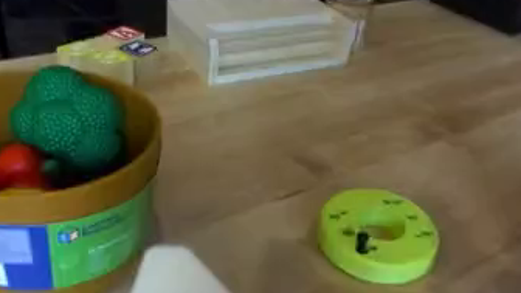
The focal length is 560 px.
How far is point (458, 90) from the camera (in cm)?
68.2
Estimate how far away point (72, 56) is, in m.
0.561
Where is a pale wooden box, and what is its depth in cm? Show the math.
Position in the image: (247, 36)
Edges: (170, 42), (354, 30)
Apparent size = sqrt((354 - 170)**2 + (42 - 30)**2) = 184 px
Real size ~ 21.9 cm
Distance = focal length * real size / apparent size = 560 * 21.9 / 184 = 66.7 cm
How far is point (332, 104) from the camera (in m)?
0.611
